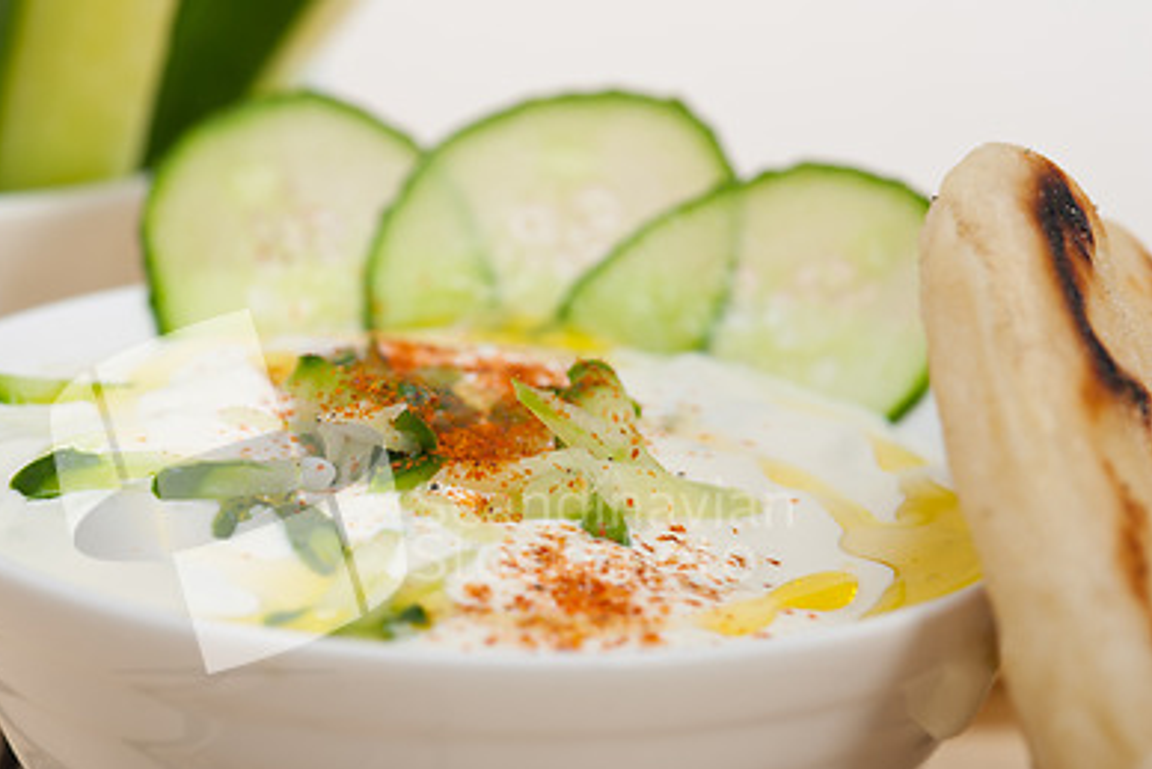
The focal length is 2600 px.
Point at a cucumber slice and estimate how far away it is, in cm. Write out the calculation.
Location: (532, 206)
Edges: (366, 292), (699, 120)
Size in the image = √((699 - 366)² + (292 - 120)²) = 375 px
Physical size ≈ 4.2 cm
Distance = focal length · physical size / size in the image = 2600 · 4.2 / 375 = 29.1 cm
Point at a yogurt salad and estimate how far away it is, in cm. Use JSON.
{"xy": [488, 387], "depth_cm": 25.1}
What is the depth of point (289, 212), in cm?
29.4
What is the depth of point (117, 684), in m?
0.208
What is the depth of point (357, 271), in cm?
29.7
